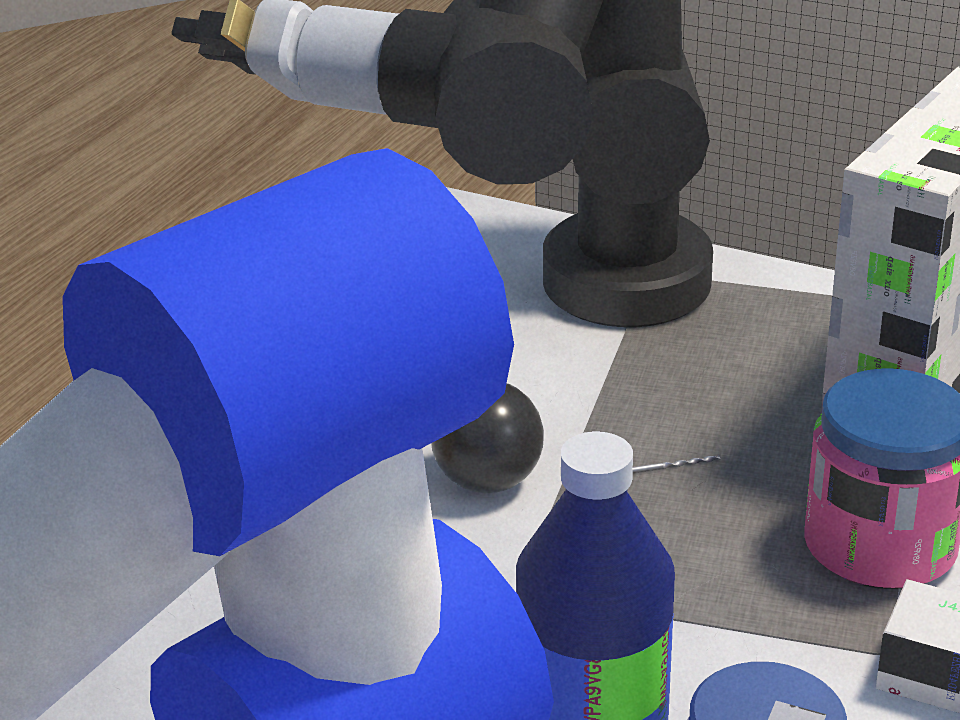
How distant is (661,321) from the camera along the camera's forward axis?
121.2cm

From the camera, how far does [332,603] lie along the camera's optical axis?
0.578 metres

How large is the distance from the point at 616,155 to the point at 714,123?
487 mm

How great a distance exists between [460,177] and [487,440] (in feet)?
7.318

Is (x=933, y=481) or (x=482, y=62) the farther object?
(x=482, y=62)

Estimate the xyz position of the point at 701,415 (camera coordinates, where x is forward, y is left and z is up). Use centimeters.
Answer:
(112.6, -13.9, -3.5)

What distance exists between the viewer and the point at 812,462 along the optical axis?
982mm

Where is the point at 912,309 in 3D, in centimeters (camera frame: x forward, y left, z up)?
(98.5, -23.7, 2.8)

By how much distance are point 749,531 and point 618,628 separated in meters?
0.291

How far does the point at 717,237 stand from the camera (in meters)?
1.674

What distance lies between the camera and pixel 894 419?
3.121ft

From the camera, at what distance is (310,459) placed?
0.532 m

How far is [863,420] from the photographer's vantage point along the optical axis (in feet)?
3.121

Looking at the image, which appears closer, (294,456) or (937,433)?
(294,456)

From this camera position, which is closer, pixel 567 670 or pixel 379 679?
pixel 379 679

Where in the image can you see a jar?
(886, 479)

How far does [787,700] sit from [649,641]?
6.7 cm

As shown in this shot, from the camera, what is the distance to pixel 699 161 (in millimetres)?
1156
